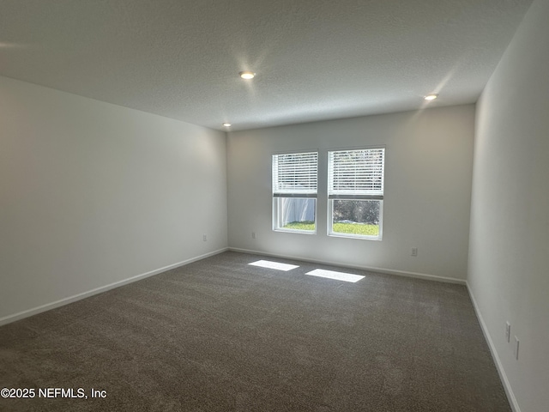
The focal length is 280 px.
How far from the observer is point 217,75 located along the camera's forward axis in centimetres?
285

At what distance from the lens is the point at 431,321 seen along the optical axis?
2.97 m

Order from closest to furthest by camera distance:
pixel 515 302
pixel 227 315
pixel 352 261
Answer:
pixel 515 302 < pixel 227 315 < pixel 352 261

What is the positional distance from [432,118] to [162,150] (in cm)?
410

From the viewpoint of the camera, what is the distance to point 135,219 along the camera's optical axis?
4199 millimetres

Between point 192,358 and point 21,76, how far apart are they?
319 centimetres

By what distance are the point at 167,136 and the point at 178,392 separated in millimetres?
3773

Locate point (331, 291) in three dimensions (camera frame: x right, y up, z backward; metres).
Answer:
(0.76, -1.13, -3.79)

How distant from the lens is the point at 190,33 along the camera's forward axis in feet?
6.77

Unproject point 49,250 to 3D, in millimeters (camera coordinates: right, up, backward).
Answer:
(-2560, -502, -3240)

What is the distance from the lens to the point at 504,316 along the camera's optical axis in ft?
6.84

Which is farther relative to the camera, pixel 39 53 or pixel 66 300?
pixel 66 300

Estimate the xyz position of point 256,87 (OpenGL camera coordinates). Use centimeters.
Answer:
(-21, 132, -317)

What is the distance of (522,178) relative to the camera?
181 cm

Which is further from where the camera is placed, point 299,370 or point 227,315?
point 227,315

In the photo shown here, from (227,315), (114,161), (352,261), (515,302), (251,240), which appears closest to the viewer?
(515,302)

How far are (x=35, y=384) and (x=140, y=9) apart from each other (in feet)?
8.66

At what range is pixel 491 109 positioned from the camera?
2805 millimetres

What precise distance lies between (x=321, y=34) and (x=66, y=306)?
3.89m

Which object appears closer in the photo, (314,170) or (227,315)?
(227,315)

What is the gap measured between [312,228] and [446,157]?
239 centimetres

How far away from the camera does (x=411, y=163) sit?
4258 mm

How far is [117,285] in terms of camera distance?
3963 mm
